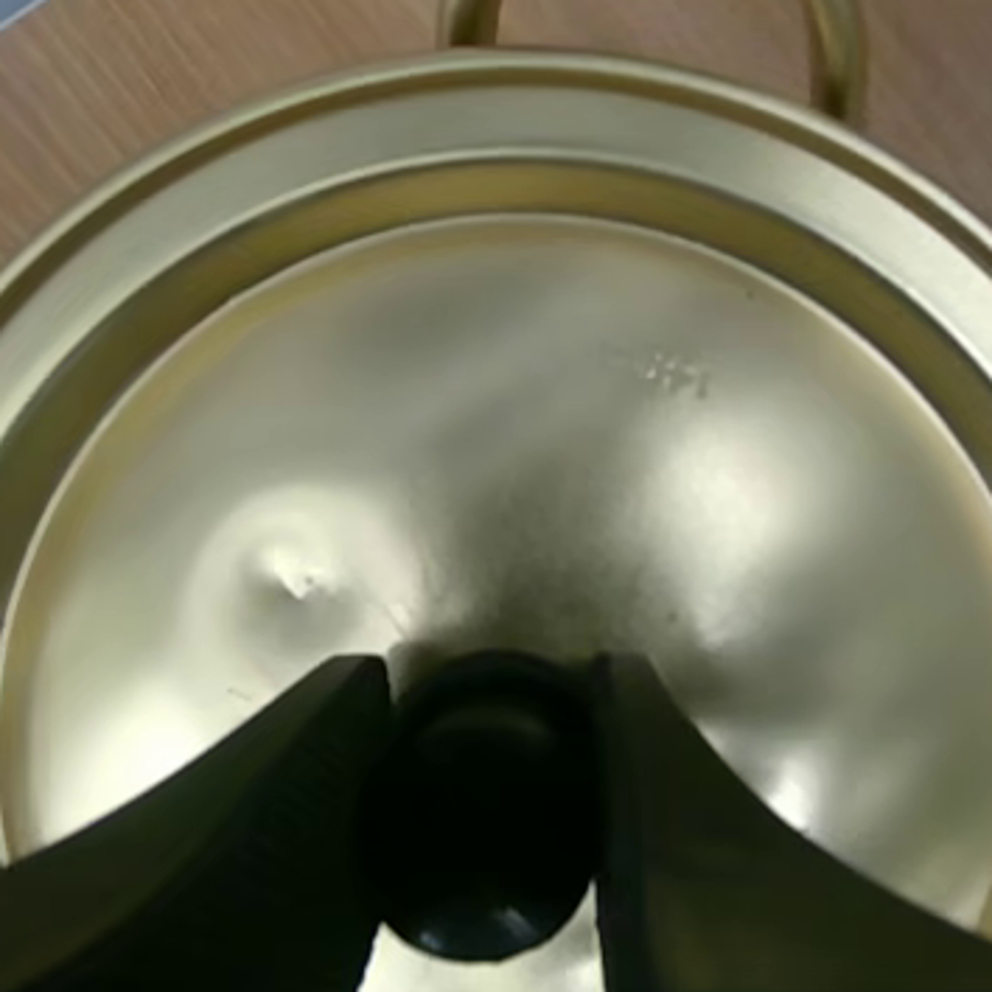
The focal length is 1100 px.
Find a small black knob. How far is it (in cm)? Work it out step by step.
Pixel: (483, 830)
Endpoints: (480, 657), (480, 962)
Size in the image = 962 − 657 = 305 px
Actual size ≈ 3.3 cm
Depth = focal length × actual size / size in the image = 1100 × 3.3 / 305 = 11.9 cm
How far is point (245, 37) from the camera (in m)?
0.22
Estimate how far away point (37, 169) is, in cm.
22.4
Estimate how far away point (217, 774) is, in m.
0.09
